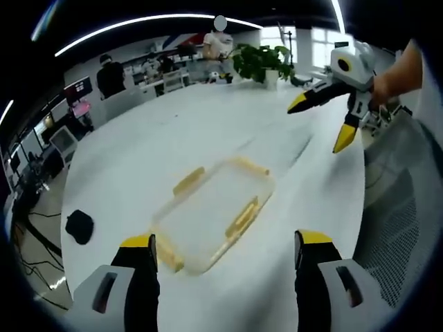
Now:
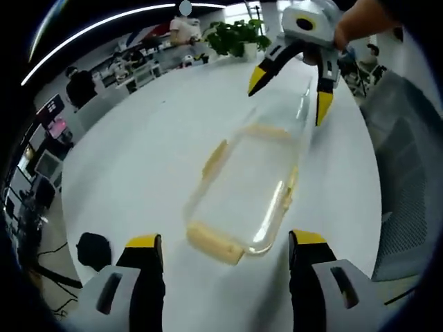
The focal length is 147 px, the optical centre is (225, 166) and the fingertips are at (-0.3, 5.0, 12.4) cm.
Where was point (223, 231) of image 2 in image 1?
[173, 242]
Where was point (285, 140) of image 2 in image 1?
[263, 177]
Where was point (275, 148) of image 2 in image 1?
[248, 183]
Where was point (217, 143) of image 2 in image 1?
[194, 169]
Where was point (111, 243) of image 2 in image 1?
[95, 224]
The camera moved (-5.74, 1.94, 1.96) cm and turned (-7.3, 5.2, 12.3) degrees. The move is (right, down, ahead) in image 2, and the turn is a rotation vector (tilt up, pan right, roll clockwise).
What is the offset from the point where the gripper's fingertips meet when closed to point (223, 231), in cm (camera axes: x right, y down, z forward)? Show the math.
Same point in image 1: (173, 242)
Lens distortion: too large to triangulate
Estimated depth ≈ 15.0 cm
Right of the camera ≈ -0.2 cm
Down from the camera ≈ 7.2 cm
From the fingertips = (right, down, depth) - fingertips = (-0.2, 7.2, 15.0) - (-0.3, 5.0, 12.4) = (0.1, 2.2, 2.6) cm
If I closed now, would that point be between the fingertips? no
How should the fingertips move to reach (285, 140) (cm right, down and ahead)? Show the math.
Same point in image 1: (263, 177)
Lens distortion: too large to triangulate
Estimated depth ≈ 22.1 cm
Right of the camera ≈ 9.7 cm
Down from the camera ≈ -4.2 cm
From the fingertips = (right, down, depth) - fingertips = (9.7, -4.2, 22.1) - (-0.3, 5.0, 12.4) = (10.0, -9.2, 9.7) cm
If I closed now, would that point be between the fingertips? no
